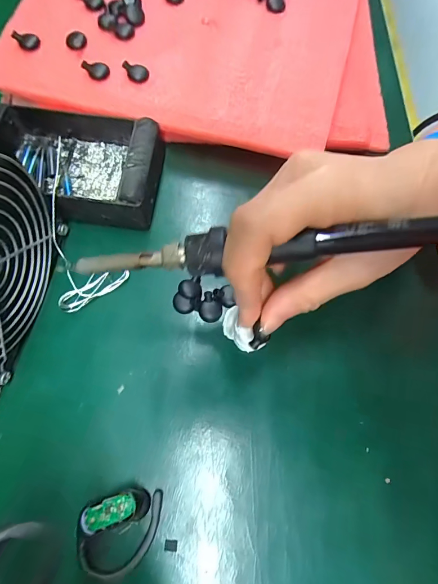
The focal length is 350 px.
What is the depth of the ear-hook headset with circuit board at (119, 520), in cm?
18.6
